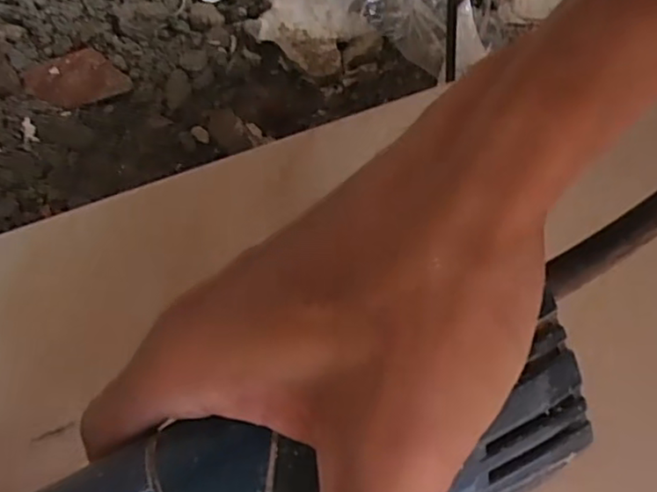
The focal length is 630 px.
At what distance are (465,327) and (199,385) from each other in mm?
66

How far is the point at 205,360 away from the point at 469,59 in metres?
0.323

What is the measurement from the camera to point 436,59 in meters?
0.403

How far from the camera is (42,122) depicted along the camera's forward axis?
38.4 cm

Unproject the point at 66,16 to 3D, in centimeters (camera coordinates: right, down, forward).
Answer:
(-16.9, -14.9, 40.5)

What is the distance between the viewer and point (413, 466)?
4.88 inches

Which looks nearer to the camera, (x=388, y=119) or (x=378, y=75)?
(x=388, y=119)

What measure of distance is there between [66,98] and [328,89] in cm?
16.3

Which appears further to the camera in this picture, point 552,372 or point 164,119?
point 164,119

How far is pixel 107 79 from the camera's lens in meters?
0.389

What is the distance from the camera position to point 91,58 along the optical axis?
0.391 metres

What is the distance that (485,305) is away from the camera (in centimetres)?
13.6

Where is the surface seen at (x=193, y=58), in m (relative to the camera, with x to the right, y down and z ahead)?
(-0.086, -0.120, 0.402)

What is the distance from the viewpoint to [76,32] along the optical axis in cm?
40.3

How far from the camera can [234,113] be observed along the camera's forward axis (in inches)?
15.60

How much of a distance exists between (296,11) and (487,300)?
12.26 inches

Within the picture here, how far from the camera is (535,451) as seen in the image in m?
0.156

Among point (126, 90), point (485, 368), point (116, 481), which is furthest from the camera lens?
point (126, 90)

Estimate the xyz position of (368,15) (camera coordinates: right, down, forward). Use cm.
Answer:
(2.6, -15.0, 40.7)

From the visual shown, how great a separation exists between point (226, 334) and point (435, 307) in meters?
0.050

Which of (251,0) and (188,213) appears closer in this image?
(188,213)

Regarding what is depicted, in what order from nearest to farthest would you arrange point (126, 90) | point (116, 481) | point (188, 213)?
point (116, 481) → point (188, 213) → point (126, 90)
